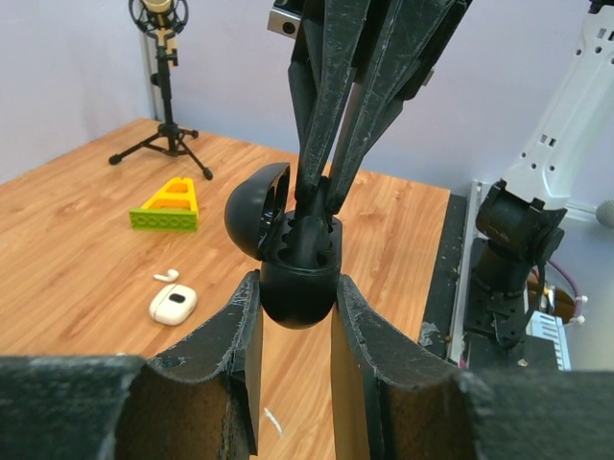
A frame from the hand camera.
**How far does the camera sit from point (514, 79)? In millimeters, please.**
699mm

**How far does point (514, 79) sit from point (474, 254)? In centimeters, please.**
32.1cm

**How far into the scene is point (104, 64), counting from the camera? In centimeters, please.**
82.1cm

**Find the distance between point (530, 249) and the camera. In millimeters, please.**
476mm

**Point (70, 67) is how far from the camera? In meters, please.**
0.752m

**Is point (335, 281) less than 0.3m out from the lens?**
yes

